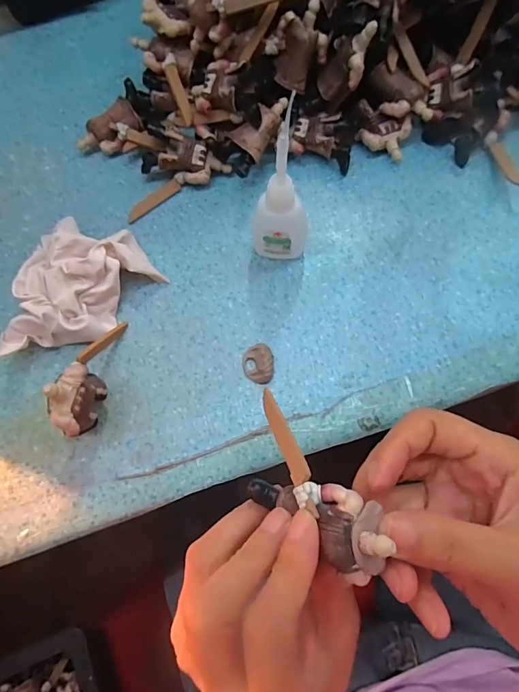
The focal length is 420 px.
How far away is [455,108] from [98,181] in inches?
10.10

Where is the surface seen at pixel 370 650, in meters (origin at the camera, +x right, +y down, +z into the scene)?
(0.104, 0.285, 0.390)

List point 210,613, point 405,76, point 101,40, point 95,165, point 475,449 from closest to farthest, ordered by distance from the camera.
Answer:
point 210,613
point 475,449
point 405,76
point 95,165
point 101,40

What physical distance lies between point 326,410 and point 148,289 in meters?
0.14

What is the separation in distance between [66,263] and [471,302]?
0.831 feet

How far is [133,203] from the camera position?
0.30m

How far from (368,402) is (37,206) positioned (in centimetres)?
26.7

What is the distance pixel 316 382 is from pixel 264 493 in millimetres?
95

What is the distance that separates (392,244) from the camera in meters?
0.28

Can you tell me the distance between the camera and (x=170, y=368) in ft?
0.86

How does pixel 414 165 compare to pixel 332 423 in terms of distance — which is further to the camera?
pixel 414 165

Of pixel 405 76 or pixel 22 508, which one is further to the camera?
pixel 405 76

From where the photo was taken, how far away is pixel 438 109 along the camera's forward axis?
29.1 cm

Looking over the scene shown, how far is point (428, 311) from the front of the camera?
265 mm

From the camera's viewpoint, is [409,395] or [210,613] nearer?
[210,613]

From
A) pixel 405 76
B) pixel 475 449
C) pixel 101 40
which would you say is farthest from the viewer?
pixel 101 40

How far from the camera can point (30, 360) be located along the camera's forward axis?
0.27 m

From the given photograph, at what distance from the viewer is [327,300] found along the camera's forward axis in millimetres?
271

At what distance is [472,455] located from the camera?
0.17 m

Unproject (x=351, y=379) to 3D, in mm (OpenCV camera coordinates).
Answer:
(56, 20, 256)

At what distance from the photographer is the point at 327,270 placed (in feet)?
0.91

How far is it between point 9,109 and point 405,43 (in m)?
0.30

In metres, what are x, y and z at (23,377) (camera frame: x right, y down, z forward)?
(-0.149, 0.020, 0.263)
